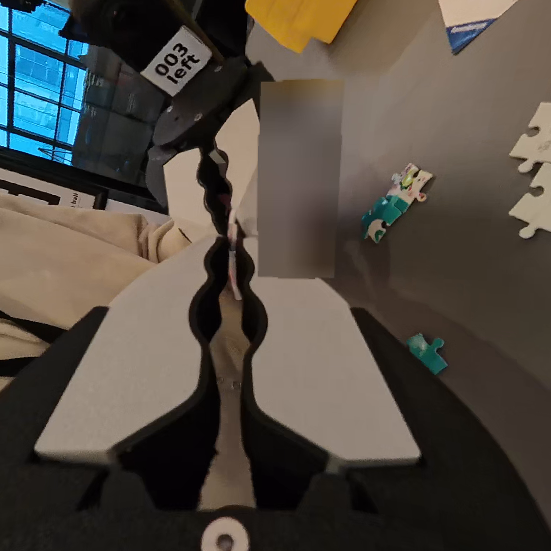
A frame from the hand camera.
Depth to the surface at [266, 497], please. In cm, please.
I'd estimate 29.6 cm.
Depth to the surface at [325, 519], please. In cm, please.
I'd estimate 5.3 cm.
Depth to the surface at [175, 162], please. In cm, please.
I'd estimate 22.2 cm.
